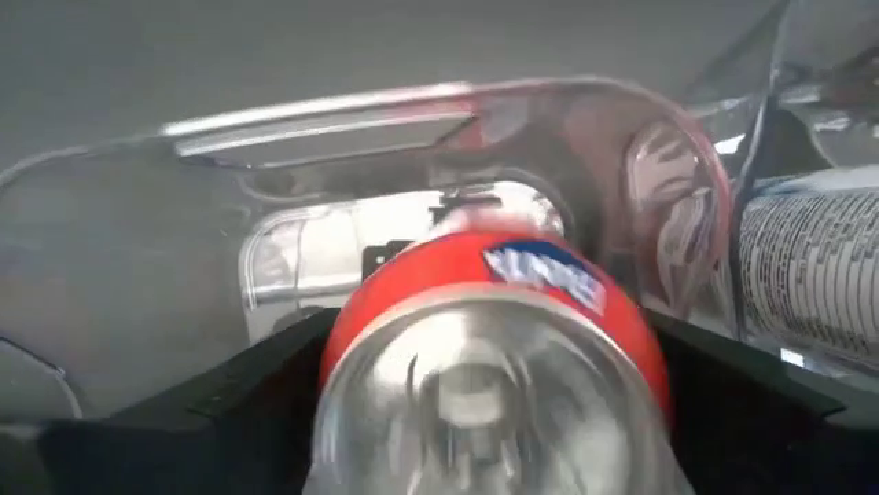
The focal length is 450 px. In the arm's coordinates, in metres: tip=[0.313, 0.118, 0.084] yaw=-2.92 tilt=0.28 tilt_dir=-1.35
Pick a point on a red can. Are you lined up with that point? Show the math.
Red can: pixel (495, 349)
Where the gripper would land: (484, 329)
Gap right in the picture ≈ -0.001 m
Gap up in the picture ≈ 0.005 m, after correcting for the viewing angle (in raw pixels, the point is below the landing spot)
Picture right, in the arm's axes = (cos(yaw), sin(yaw)) = (cos(-2.92), sin(-2.92)) = (-0.976, -0.220)
Picture up, in the arm's axes = (-sin(yaw), cos(yaw)) = (0.220, -0.976)
Move = gap right × picture right + gap up × picture up = -0.001 × (-0.976, -0.220) + 0.005 × (0.220, -0.976) = (0.002, -0.005) m
Goal = tip + move = (0.313, 0.118) + (0.002, -0.005) = (0.315, 0.113) m
Distance to move = √(0.002² + (-0.005)²) = 0.005 m
Lined up (within 0.02 m)? 0.005 < 0.02, so yes
